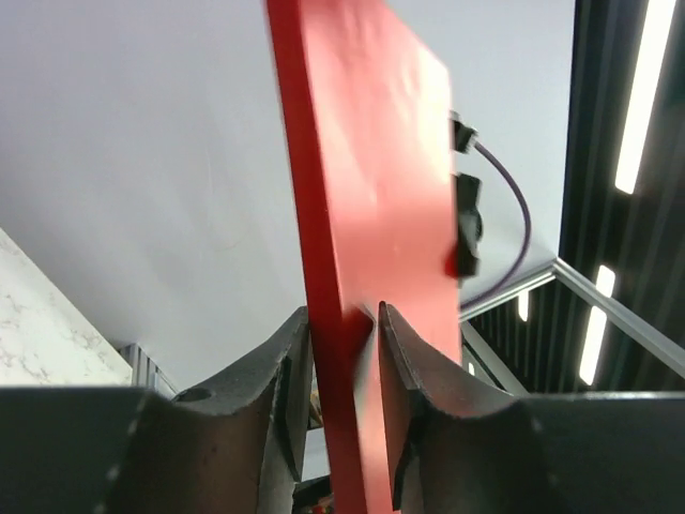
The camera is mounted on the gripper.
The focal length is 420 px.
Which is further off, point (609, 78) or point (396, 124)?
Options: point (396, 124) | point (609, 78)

point (609, 78)

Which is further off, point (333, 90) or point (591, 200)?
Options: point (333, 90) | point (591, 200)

point (591, 200)

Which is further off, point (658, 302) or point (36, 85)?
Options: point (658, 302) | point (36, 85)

point (658, 302)

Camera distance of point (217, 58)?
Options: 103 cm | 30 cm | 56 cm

56 cm

